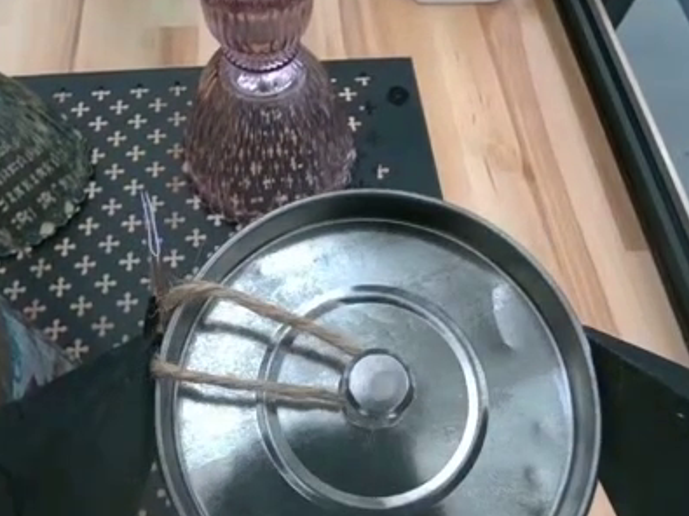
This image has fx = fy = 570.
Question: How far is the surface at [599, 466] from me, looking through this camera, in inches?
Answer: That's 3.8 in.

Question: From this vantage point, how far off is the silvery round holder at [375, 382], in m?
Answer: Its depth is about 0.105 m.

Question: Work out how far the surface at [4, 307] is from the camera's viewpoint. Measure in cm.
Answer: The surface at [4, 307] sits about 12.3 cm away.

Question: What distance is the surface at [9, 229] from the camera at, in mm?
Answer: The camera is 194 mm from the surface at [9, 229].

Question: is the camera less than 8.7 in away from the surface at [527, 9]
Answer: no

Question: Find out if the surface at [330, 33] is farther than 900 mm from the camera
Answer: no

